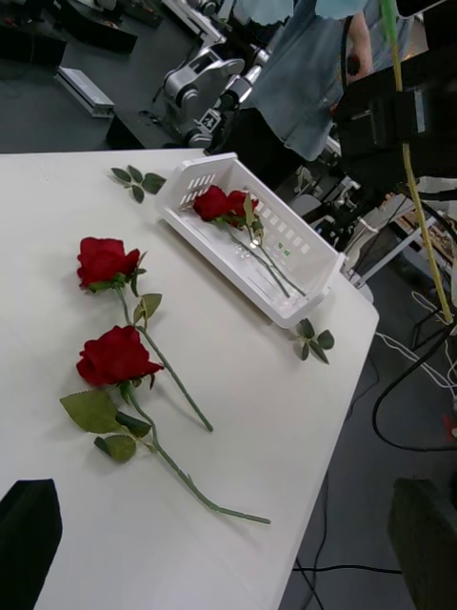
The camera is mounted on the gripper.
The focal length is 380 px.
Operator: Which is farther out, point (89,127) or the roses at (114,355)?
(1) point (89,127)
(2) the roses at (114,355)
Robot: 1
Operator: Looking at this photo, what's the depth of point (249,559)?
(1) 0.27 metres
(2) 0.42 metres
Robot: 2
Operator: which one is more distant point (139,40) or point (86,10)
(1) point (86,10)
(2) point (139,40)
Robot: 2
